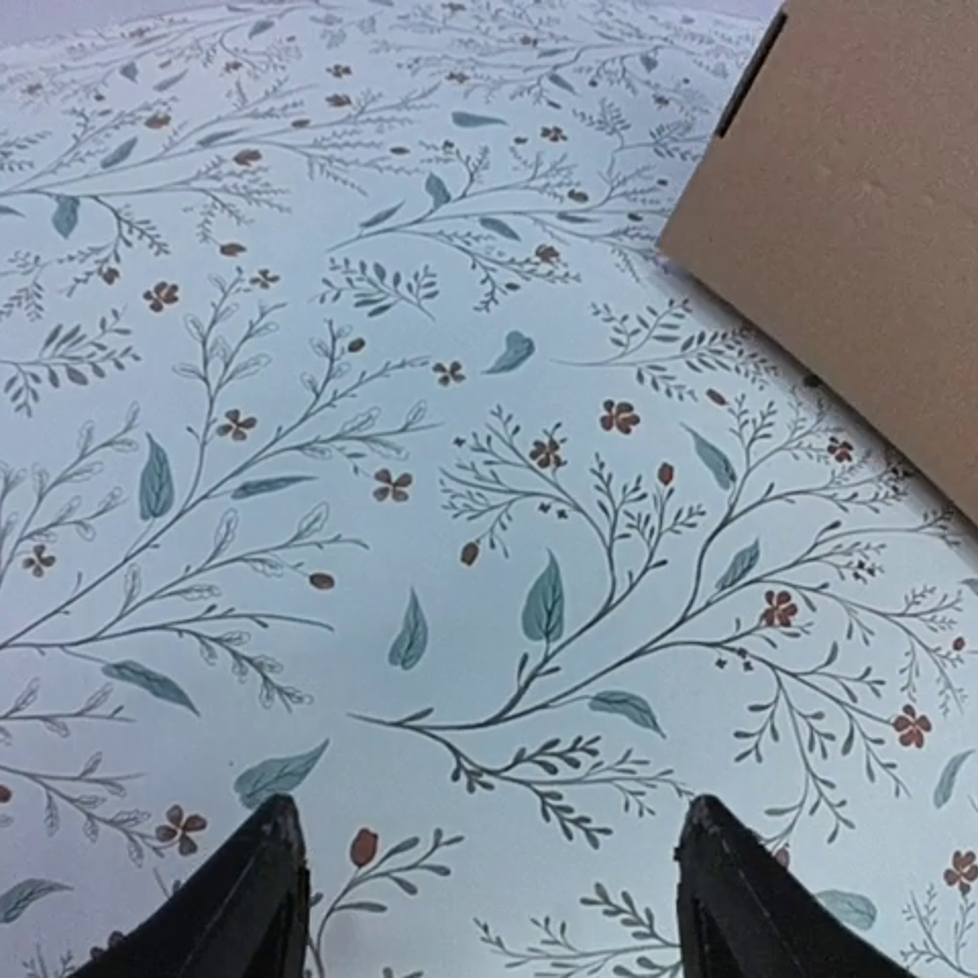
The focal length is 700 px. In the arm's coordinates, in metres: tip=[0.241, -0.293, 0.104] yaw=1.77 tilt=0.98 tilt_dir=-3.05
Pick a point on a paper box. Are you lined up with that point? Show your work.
Paper box: pixel (915, 198)
Where the gripper would land, going straight down: (434, 843)
Gap right in the image ≈ 0.163 m
Gap up in the image ≈ 0.201 m
Image right, in the arm's axes = (cos(yaw), sin(yaw)) = (cos(1.77), sin(1.77)) = (-0.198, 0.980)
Image up, in the arm's axes = (-sin(yaw), cos(yaw)) = (-0.980, -0.198)
Move = gap right * image right + gap up * image up = 0.163 * (-0.198, 0.980) + 0.201 * (-0.980, -0.198) = (-0.229, 0.120) m
Goal = tip + move = (0.241, -0.293) + (-0.229, 0.120) = (0.012, -0.173) m
Distance to move = sqrt((-0.229)^2 + 0.120^2) = 0.259 m
Lined up (within 0.02 m)? 0.259 >= 0.02, so no
